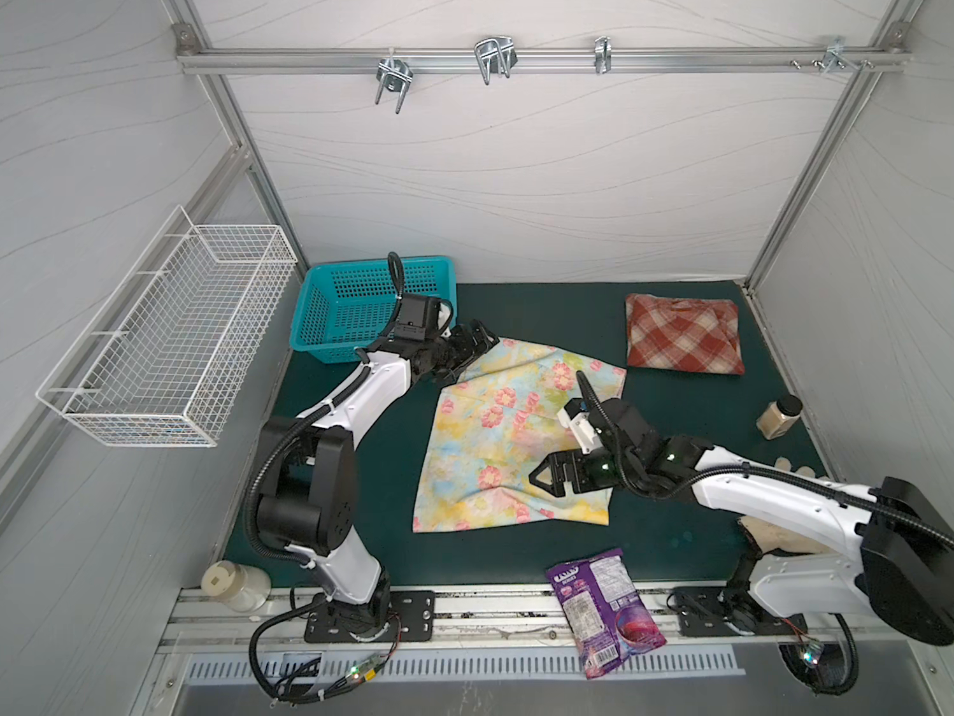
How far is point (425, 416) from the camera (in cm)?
98.5
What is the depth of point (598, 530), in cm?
83.4
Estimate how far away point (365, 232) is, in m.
1.14
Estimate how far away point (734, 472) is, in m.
0.55
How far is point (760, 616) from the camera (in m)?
0.66
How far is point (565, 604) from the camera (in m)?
0.75
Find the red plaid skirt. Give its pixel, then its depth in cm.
(686, 333), 110.7 cm
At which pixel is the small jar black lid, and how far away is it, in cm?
(781, 415), 90.1 cm
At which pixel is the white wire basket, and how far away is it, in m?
(171, 353), 0.701 m
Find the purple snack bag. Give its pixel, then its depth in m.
(609, 618), 0.725 m
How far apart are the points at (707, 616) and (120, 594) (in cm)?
87.6
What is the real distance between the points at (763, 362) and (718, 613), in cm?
58.2
